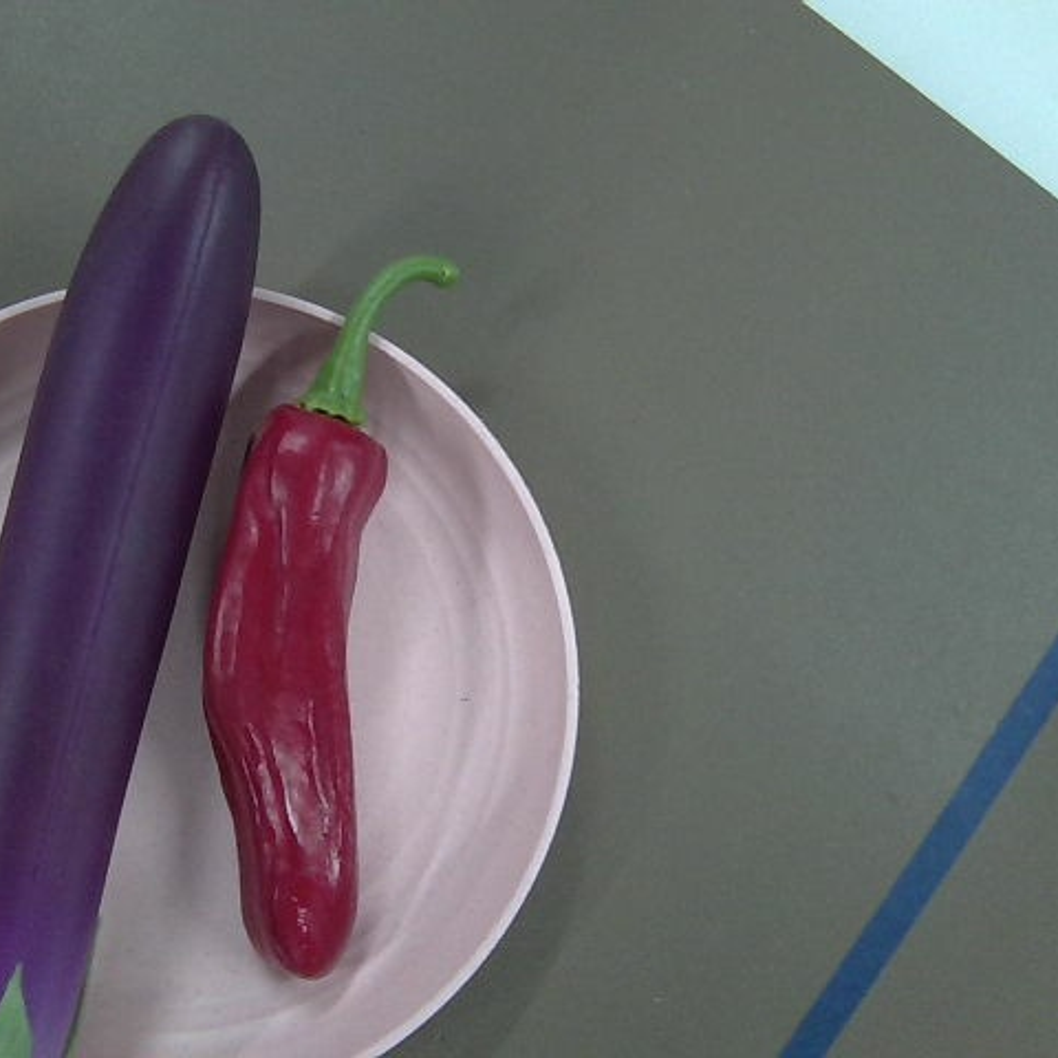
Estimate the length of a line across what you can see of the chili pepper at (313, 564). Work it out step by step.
True span ≈ 15.6 cm
Endpoints: (253, 942), (356, 304)
Apparent span = √((356 - 253)² + (942 - 304)²) = 646 px
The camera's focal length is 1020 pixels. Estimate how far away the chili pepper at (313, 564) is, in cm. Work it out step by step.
Depth = focal length × true span / apparent span = 1020 × 15.6 / 646 = 24.6 cm
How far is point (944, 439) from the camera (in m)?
0.290
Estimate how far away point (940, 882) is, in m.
0.276
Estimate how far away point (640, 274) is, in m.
0.291
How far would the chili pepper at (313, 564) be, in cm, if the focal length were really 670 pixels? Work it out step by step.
Depth = focal length × true span / apparent span = 670 × 15.6 / 646 = 16.2 cm
